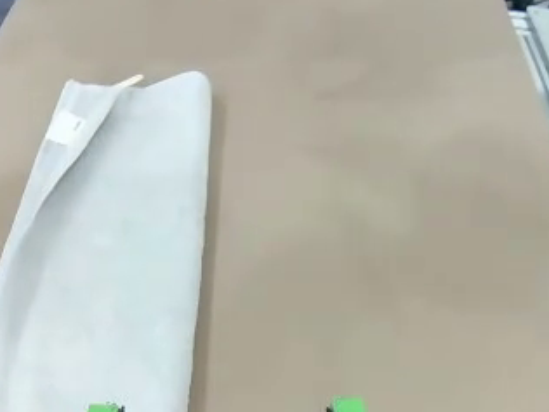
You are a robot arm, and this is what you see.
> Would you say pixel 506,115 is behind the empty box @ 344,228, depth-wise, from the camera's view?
I can't find the empty box in this picture.
> How far is pixel 84,245 from me, looking through this camera?
It's about 49.1 cm away.
